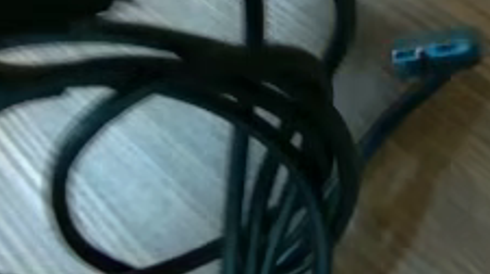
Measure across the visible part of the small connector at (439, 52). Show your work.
Actual size ~ 2.5 cm
Edge pixels: (393, 61), (479, 46)
Size in pixels = sqrt((479 - 393)**2 + (61 - 46)**2) = 87 px
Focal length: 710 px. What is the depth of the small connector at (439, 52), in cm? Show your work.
Distance = focal length * actual size / size in pixels = 710 * 2.5 / 87 = 20.4 cm
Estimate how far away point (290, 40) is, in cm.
23.1
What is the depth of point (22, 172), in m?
0.296
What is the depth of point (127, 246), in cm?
26.6
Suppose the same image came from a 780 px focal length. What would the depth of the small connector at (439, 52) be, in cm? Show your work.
Distance = focal length * actual size / size in pixels = 780 * 2.5 / 87 = 22.4 cm
